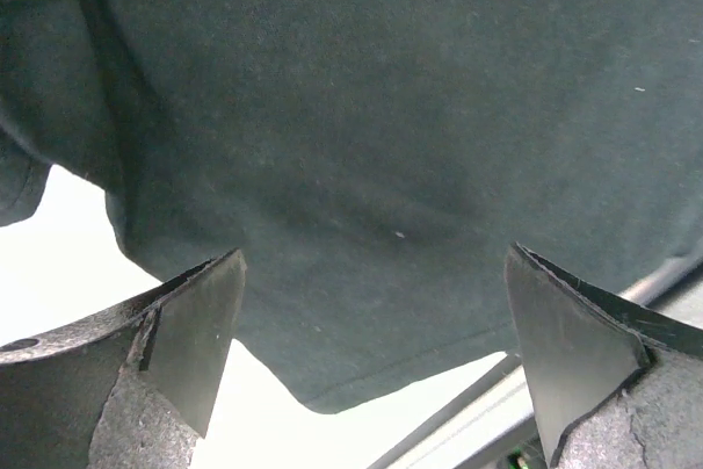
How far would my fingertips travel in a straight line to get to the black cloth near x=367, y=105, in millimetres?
approx. 49 millimetres
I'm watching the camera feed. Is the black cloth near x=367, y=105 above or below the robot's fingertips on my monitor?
above
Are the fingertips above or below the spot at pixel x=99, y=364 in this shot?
above
